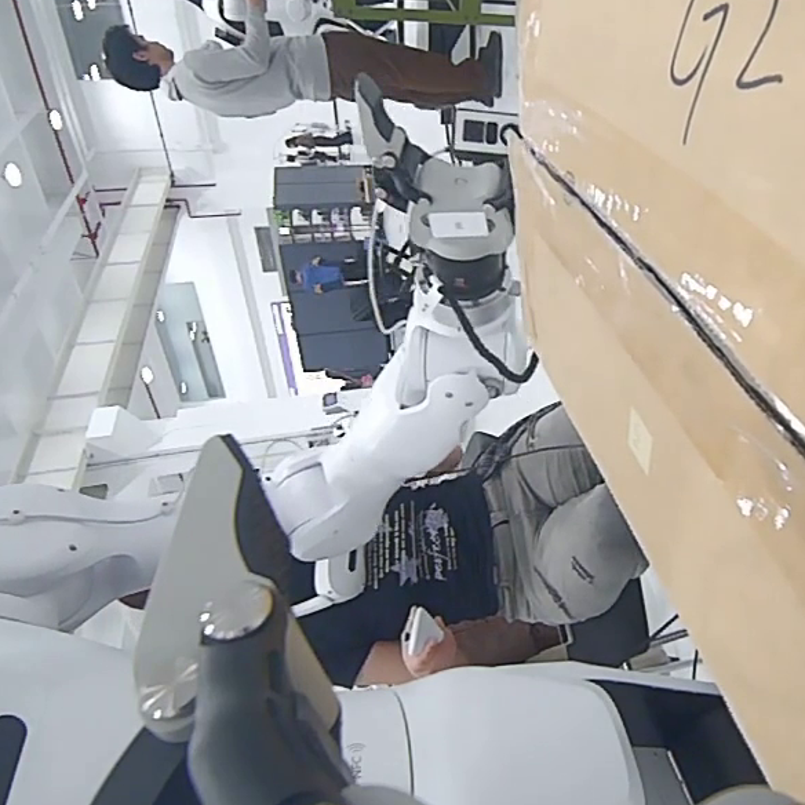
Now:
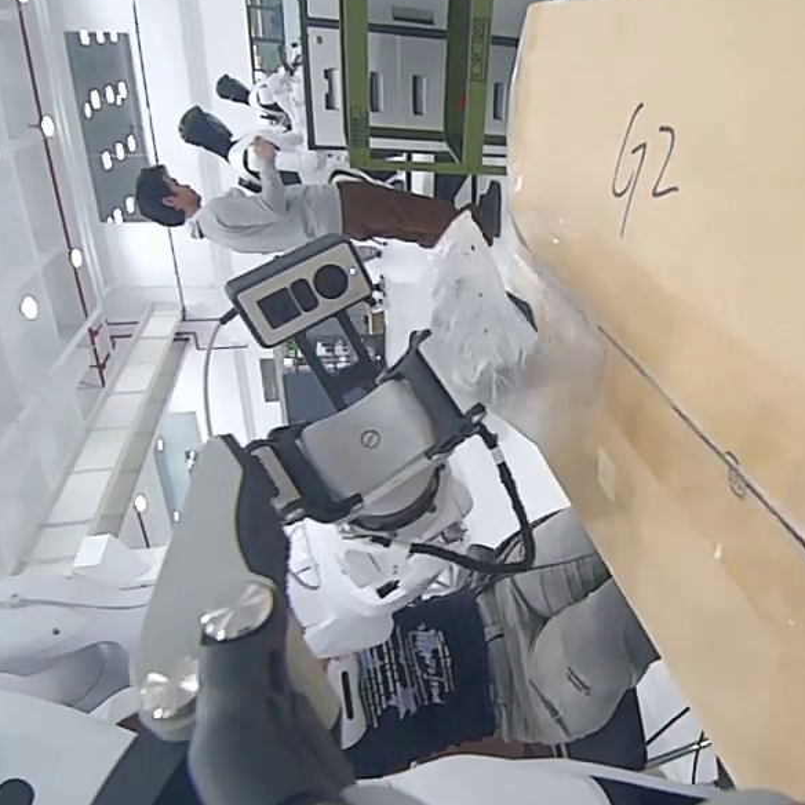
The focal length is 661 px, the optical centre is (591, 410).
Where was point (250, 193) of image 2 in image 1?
[228, 45]
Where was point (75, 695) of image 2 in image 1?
[67, 613]
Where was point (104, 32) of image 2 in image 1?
out of view
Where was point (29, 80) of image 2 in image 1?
out of view
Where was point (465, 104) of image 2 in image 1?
out of view
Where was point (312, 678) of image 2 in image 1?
on the gripper
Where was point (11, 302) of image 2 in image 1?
out of view
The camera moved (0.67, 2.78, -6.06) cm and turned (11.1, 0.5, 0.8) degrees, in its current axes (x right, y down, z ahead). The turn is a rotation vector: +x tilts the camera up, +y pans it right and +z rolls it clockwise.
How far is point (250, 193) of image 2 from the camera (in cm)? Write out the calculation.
In image 1: (228, 45)
Lens distortion: too large to triangulate
Depth by eye: about 299.6 cm
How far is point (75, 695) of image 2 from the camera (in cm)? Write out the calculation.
In image 1: (67, 613)
Lens distortion: too large to triangulate
Depth by eye: about 53.6 cm
